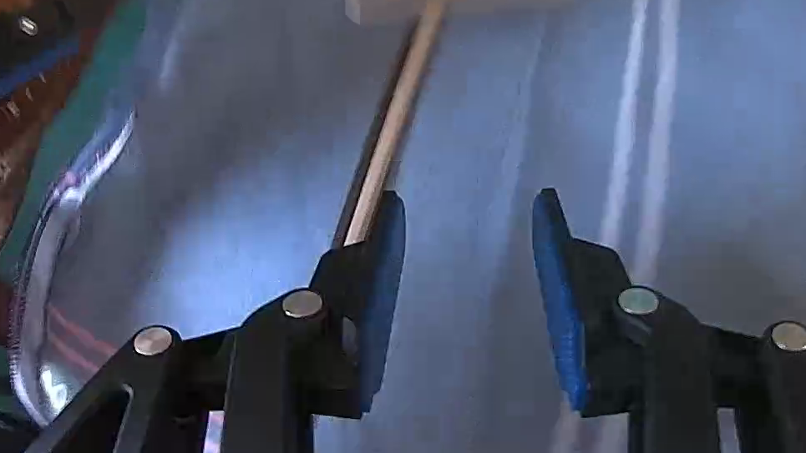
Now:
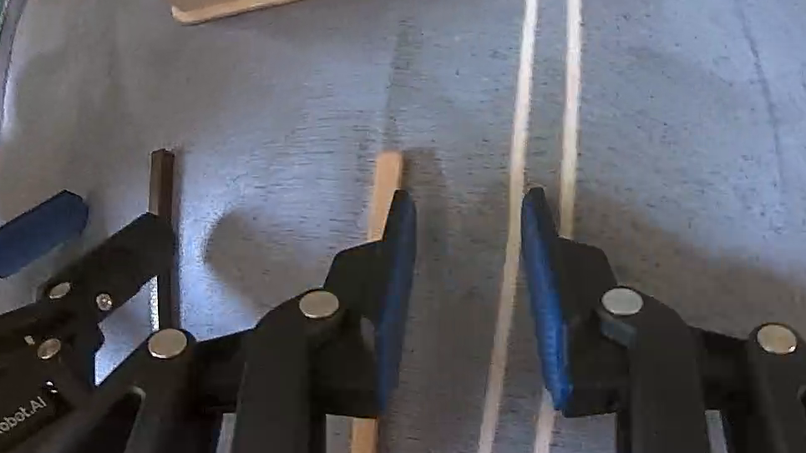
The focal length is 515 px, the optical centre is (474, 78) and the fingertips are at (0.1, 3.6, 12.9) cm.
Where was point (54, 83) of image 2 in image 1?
[218, 49]
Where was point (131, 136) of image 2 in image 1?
[292, 108]
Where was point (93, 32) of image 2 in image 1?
[263, 9]
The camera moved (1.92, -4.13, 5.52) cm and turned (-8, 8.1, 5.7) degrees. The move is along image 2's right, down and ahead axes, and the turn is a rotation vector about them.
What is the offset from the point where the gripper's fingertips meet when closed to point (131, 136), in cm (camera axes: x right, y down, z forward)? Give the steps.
Same point in image 1: (292, 108)
Lens distortion: too large to triangulate
Estimated depth ≈ 17.9 cm
Right of the camera ≈ -14.3 cm
Down from the camera ≈ 2.4 cm
From the fingertips = (right, down, depth) − fingertips = (-14.3, 2.4, 17.9) − (0.1, 3.6, 12.9) = (-14.4, -1.2, 5.0) cm
Between the fingers? no
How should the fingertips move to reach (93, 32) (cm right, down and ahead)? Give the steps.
Same point in image 1: (263, 9)
Lens distortion: too large to triangulate
Estimated depth ≈ 20.9 cm
Right of the camera ≈ -19.5 cm
Down from the camera ≈ -2.4 cm
From the fingertips = (right, down, depth) − fingertips = (-19.5, -2.4, 20.9) − (0.1, 3.6, 12.9) = (-19.6, -6.0, 8.0) cm
Between the fingers? no
